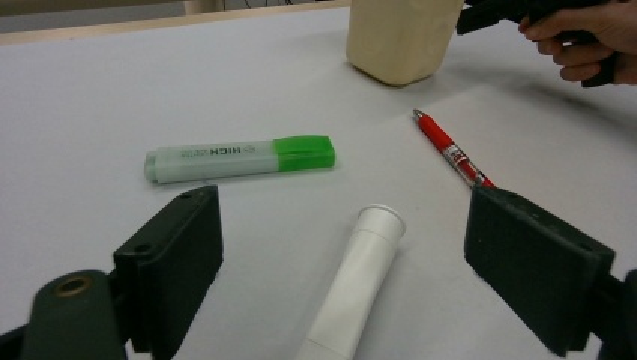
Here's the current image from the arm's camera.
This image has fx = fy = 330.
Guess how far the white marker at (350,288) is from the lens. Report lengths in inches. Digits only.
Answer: 5.6
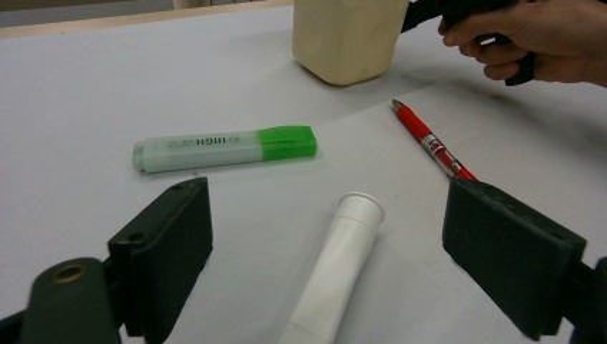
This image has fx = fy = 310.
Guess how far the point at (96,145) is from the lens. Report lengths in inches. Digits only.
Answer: 8.5
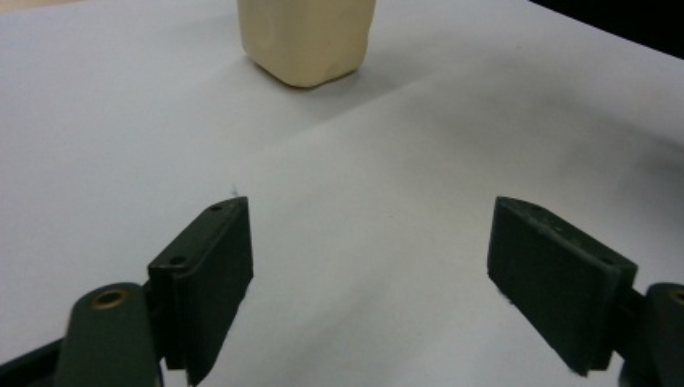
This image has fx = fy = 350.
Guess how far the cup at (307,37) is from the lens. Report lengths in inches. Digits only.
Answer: 9.3
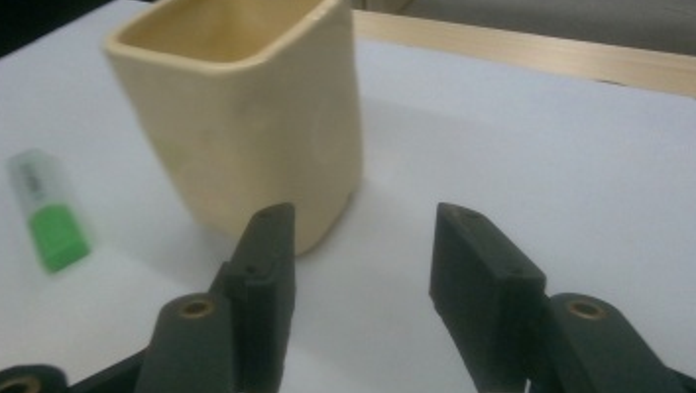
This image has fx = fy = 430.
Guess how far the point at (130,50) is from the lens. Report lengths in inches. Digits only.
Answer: 6.2
